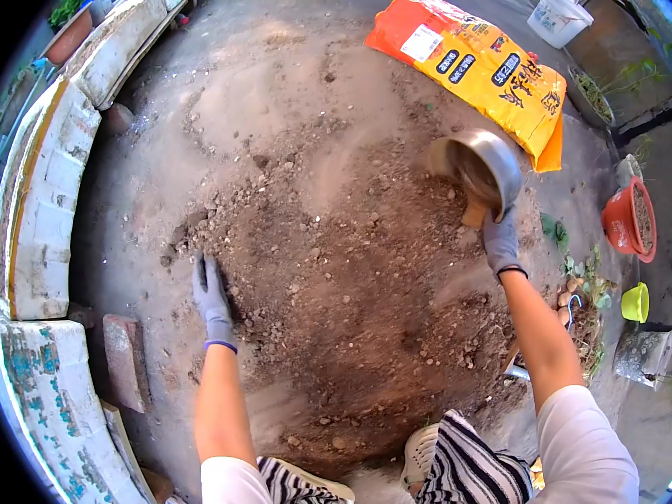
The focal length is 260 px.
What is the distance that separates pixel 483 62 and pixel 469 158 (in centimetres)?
32.1

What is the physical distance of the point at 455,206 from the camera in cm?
49.9

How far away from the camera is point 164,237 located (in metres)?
0.508

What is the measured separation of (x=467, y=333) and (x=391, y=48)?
29.71 inches

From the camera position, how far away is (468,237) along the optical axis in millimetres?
527

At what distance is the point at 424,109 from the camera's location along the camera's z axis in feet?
1.822

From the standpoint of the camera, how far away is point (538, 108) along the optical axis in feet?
1.474

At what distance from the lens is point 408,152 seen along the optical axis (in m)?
0.544

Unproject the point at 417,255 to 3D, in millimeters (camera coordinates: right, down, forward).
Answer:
(155, 7, 474)

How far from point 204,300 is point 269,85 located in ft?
1.778

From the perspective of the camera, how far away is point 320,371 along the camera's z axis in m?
0.467

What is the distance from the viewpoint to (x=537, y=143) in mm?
478

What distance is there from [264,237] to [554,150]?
0.746 m

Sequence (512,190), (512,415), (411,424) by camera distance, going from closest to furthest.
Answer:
(512,190) < (411,424) < (512,415)

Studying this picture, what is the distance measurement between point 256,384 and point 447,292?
453 mm

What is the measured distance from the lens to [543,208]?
54.8cm

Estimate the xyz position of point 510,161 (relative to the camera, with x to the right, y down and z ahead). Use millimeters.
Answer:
(305, -163, 359)

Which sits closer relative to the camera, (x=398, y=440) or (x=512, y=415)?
(x=398, y=440)

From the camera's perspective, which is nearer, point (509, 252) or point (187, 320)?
point (509, 252)

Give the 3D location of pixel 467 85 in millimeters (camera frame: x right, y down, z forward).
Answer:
(332, -441, 507)

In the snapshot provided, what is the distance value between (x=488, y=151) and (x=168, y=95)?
2.846 feet

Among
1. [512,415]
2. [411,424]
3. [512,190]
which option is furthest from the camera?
[512,415]

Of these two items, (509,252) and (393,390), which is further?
(393,390)
